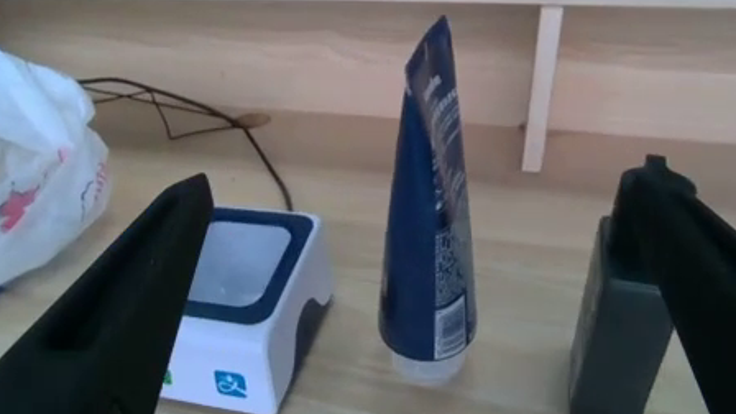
the spot at pixel (524,408) depth estimate: 29.6 centimeters
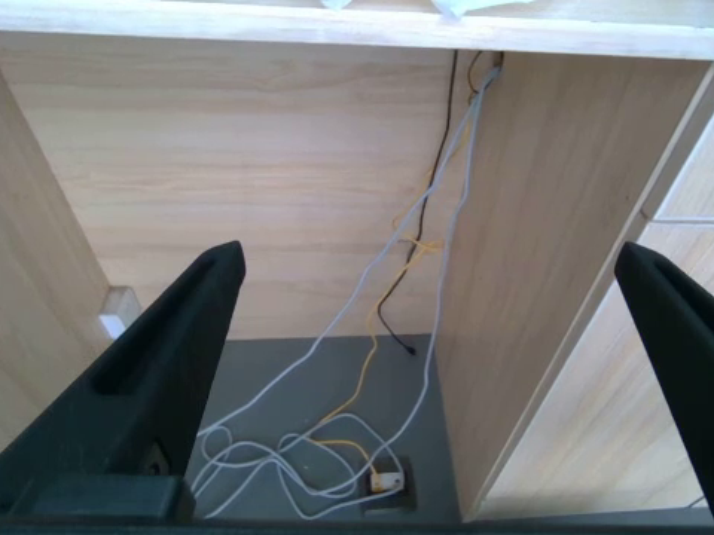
the spot at pixel (12,275) depth estimate: 79.4 centimeters
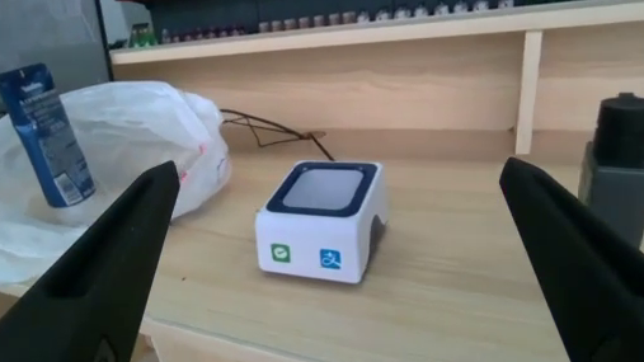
the spot at pixel (12,329) depth estimate: 6.5 centimeters
